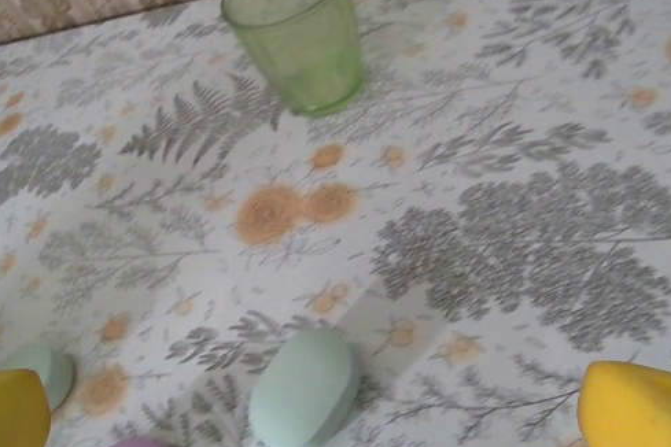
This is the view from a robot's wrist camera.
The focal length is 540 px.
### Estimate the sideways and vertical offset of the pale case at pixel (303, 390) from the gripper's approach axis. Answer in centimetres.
left: 0.2 cm / down: 11.7 cm

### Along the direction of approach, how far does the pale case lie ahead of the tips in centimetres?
11.5 cm

